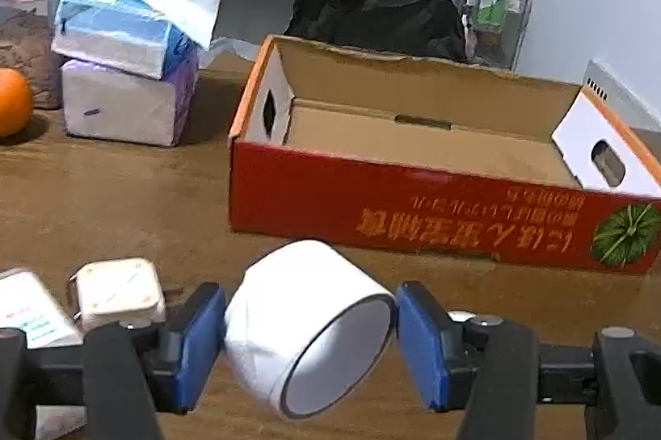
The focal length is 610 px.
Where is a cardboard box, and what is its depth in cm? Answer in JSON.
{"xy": [430, 172], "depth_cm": 37.4}
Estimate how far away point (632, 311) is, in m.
0.375
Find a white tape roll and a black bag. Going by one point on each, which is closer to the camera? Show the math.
White tape roll: pixel (309, 324), depth ≈ 13.1 cm
Black bag: pixel (345, 15), depth ≈ 158.7 cm
Depths: 13.1 < 158.7
Closer: white tape roll
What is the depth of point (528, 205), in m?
0.383
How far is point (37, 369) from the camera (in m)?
0.093
